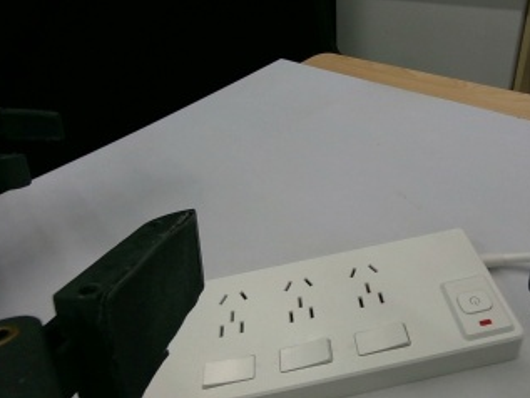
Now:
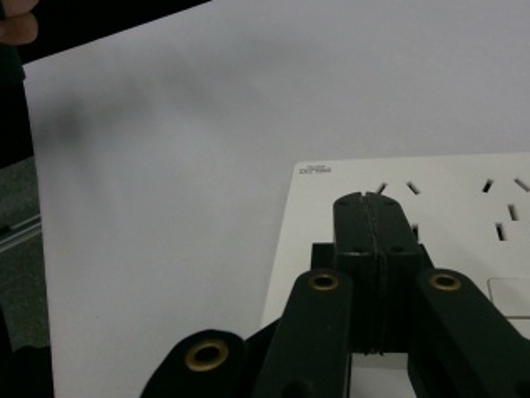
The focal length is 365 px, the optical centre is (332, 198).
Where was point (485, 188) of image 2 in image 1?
[286, 288]
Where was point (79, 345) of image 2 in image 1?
out of view
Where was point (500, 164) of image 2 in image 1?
[297, 269]
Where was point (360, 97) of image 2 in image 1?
[225, 222]
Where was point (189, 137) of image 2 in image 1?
hidden
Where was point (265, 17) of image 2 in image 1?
[155, 156]
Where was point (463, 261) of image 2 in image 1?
[267, 340]
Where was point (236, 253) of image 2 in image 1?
hidden
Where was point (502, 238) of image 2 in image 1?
[292, 320]
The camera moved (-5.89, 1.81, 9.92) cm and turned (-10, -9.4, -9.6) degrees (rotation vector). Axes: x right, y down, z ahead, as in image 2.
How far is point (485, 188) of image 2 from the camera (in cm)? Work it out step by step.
Match in image 1: (286, 288)
Lens distortion: small
With the camera's turn undone = (286, 288) rotated by (10, 9.4, 9.6) degrees = (338, 219)
Shift in x = 338 - 485 = -147 px
Pixels from centre = 338 - 332 = 6 px
Depth = (focal length * move right - pixels from centre * move ahead) / shift = (365 * (-5.89) - 6 * 9.92) / (-147) = (-2149.85 - 59.52) / (-147) = -2209.37 / (-147) = 15.0 cm
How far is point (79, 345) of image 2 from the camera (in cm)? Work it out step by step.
Match in image 1: out of view, so can't triangulate
Depth ≈ 15.4 cm
